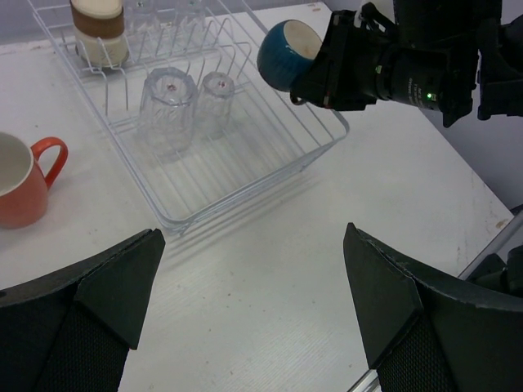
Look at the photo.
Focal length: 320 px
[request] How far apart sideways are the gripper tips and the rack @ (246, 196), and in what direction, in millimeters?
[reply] left 22 mm
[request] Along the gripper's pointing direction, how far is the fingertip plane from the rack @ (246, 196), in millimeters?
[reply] approximately 254 mm
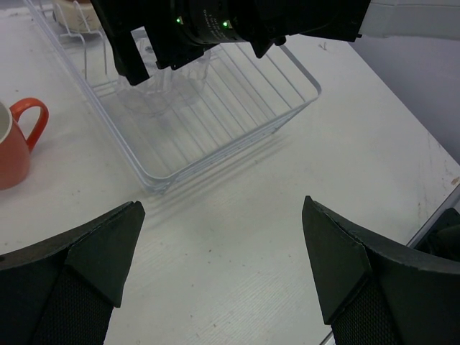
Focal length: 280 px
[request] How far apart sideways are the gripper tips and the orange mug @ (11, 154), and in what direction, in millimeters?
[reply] left 228 mm
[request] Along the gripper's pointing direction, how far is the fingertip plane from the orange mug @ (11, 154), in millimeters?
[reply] approximately 133 mm
